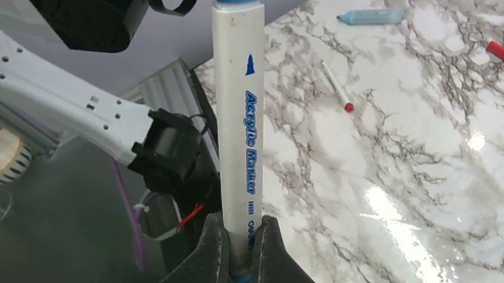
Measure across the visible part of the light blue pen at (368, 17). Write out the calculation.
True span ~ 10.1 cm
Edges: (337, 18), (403, 16)
Apparent span = sqrt((403 - 337)**2 + (18 - 16)**2) = 66 px
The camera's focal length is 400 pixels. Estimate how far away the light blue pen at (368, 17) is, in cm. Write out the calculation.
Depth = focal length * true span / apparent span = 400 * 10.1 / 66 = 61.2 cm
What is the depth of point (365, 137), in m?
0.535
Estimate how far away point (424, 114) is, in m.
0.521
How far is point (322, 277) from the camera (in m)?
0.467
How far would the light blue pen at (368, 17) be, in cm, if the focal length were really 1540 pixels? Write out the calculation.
Depth = focal length * true span / apparent span = 1540 * 10.1 / 66 = 235.7 cm
